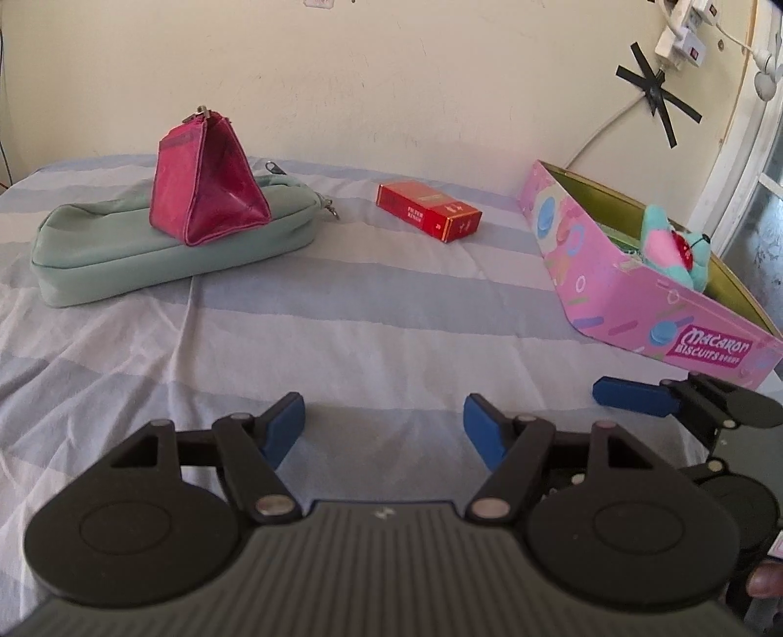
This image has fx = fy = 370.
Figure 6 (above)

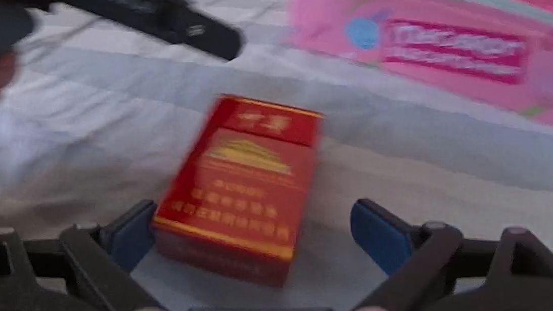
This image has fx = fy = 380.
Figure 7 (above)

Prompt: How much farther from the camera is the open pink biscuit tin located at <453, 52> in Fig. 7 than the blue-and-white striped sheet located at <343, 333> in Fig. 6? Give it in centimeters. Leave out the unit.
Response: 3.6

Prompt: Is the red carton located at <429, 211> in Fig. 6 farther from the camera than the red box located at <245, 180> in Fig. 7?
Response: Yes.

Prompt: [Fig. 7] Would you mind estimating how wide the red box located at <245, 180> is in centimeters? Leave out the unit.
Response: 4.8

